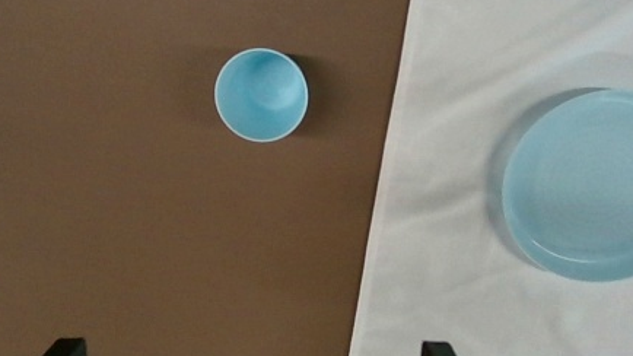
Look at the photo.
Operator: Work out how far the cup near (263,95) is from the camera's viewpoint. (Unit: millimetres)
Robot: 526 millimetres.
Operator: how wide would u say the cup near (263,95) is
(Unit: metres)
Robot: 0.087 metres.
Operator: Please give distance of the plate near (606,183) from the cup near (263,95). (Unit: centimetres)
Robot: 32.6 centimetres.
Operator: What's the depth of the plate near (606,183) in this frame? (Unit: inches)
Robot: 20.4 inches.
